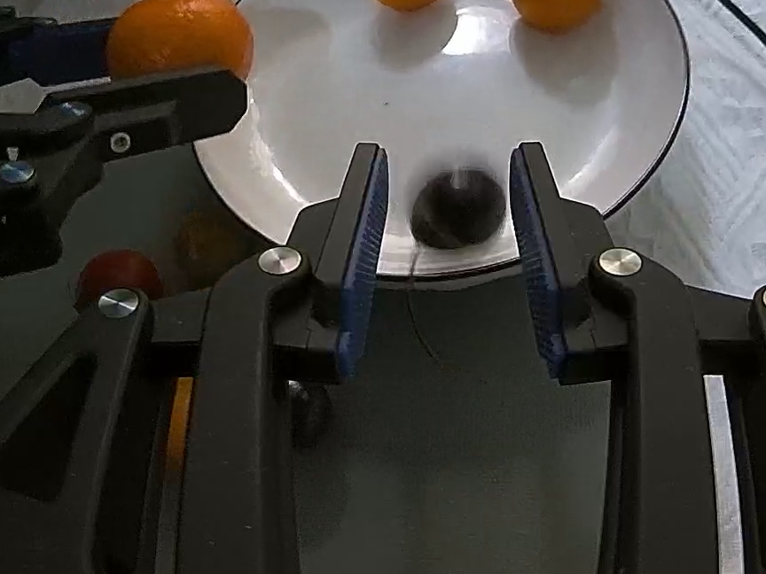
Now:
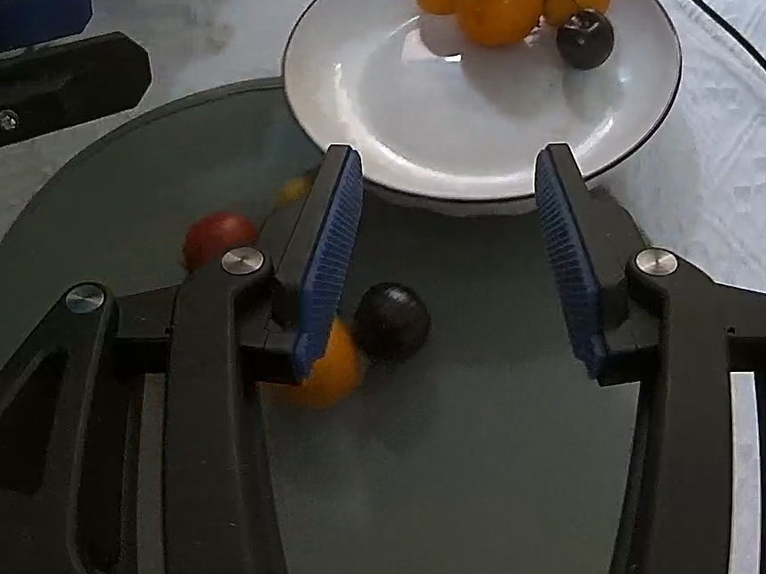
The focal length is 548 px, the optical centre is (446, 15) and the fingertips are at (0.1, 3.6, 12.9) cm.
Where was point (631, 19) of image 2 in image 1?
[629, 13]
